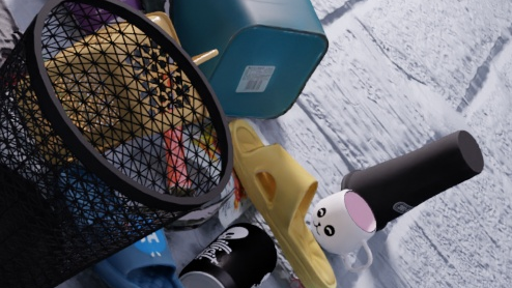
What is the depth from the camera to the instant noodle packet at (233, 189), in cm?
129.6
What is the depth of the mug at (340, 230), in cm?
138.7
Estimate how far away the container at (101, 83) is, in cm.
105.0
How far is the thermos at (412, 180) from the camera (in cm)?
147.5
